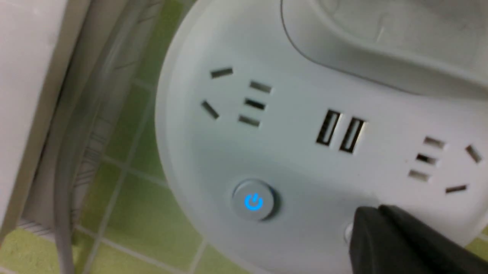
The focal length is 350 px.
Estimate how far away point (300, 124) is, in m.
0.120
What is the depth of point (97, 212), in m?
0.164
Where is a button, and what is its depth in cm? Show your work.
Position in the image: (253, 199)
Edge pixels: (232, 199), (273, 199)
Size in the image = 273 - 232 = 41 px
True size: about 1.5 cm
Distance from the camera = focal length * true size / size in the image = 350 * 1.5 / 41 = 12.8 cm
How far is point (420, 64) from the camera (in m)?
0.112
